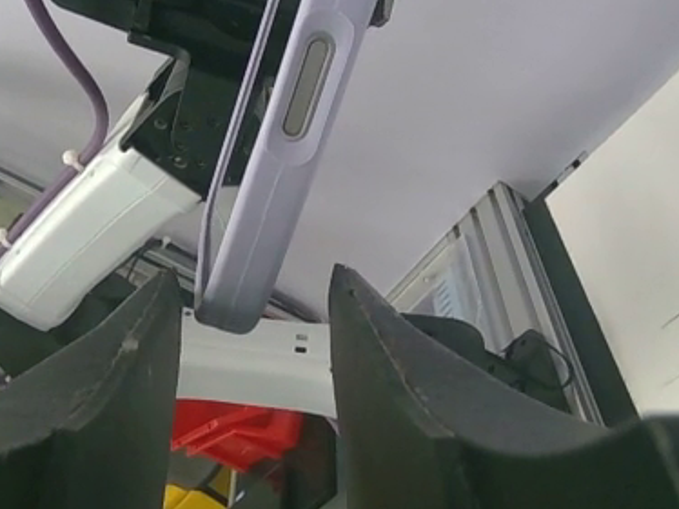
Which has the larger distance to the camera, the point at x=411, y=480 or the point at x=6, y=291?
[A] the point at x=411, y=480
[B] the point at x=6, y=291
Answer: [B] the point at x=6, y=291
I need to know which is nearer the camera, the point at x=652, y=329 or the point at x=364, y=119.
[A] the point at x=364, y=119
[B] the point at x=652, y=329
Answer: [B] the point at x=652, y=329
Estimate the true distance between the point at x=652, y=329 and the point at x=411, y=480.
[A] 1024 mm
[B] 515 mm
Answer: [B] 515 mm
